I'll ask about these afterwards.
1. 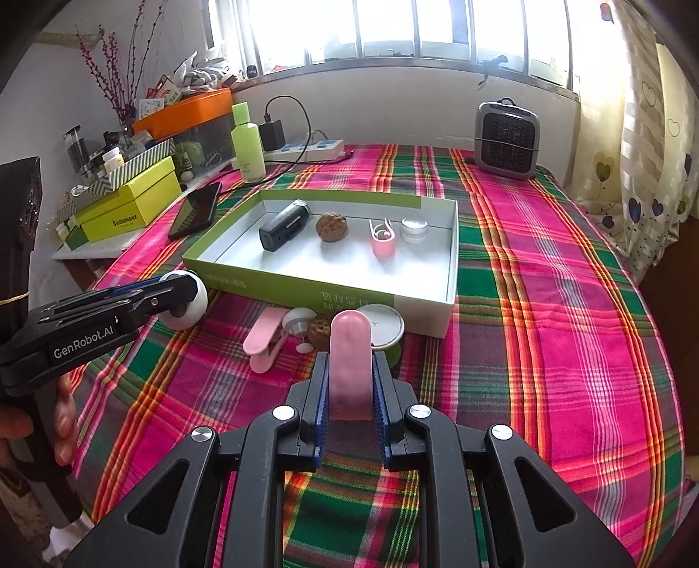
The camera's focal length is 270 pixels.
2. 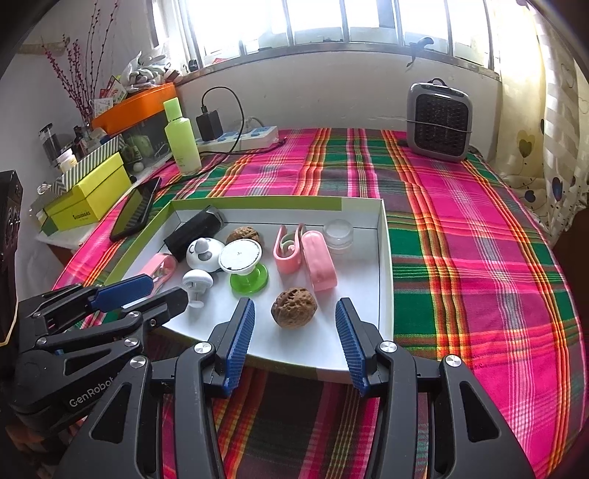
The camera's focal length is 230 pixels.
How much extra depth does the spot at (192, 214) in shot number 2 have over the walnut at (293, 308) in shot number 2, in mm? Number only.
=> 115
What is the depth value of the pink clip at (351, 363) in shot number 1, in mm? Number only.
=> 107
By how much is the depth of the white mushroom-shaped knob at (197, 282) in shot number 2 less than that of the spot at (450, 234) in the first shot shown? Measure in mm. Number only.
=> 90
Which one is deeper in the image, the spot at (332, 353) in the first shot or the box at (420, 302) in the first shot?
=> box at (420, 302) in the first shot
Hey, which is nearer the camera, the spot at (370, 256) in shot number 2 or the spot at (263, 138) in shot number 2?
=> spot at (370, 256) in shot number 2
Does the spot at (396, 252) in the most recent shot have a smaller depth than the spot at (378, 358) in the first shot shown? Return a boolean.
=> false
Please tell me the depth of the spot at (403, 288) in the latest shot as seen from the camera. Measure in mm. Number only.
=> 161
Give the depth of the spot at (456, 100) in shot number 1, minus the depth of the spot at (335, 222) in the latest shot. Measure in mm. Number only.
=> 288
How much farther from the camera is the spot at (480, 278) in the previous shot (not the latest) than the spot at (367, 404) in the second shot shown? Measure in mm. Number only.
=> 107
